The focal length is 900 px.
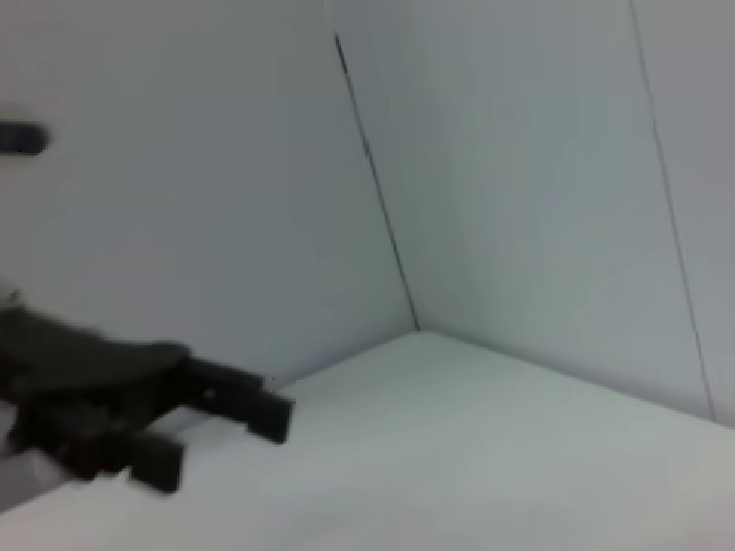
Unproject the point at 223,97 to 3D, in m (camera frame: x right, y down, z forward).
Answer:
(-0.133, -0.165, 0.835)

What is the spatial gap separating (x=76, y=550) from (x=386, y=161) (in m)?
0.439

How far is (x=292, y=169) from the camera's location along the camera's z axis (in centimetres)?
87.1

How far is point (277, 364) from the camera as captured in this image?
89.0 centimetres

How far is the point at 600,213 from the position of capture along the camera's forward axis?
0.621 m

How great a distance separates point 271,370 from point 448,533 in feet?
1.220

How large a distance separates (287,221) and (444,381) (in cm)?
22.6

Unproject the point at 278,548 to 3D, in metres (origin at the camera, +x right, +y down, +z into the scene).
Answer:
(-0.057, 0.177, 0.591)

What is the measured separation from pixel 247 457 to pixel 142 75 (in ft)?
1.142

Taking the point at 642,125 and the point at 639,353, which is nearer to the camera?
the point at 642,125

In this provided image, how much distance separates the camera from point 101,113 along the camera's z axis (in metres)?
0.794

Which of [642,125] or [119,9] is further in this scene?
[119,9]

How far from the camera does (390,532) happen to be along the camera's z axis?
570 millimetres

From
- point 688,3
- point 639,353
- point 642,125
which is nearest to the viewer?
point 688,3

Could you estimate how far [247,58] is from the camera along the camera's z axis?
2.753 ft

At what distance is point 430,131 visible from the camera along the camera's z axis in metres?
0.782

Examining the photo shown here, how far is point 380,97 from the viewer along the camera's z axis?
0.841 metres

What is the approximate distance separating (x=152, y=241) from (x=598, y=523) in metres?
0.484

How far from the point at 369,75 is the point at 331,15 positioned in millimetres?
74

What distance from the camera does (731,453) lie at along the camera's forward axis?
1.797 feet

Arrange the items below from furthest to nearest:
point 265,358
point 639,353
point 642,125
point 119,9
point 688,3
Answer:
point 265,358
point 119,9
point 639,353
point 642,125
point 688,3

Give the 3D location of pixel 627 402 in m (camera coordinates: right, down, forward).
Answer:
(0.187, 0.091, 0.649)

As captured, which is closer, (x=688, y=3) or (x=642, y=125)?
(x=688, y=3)
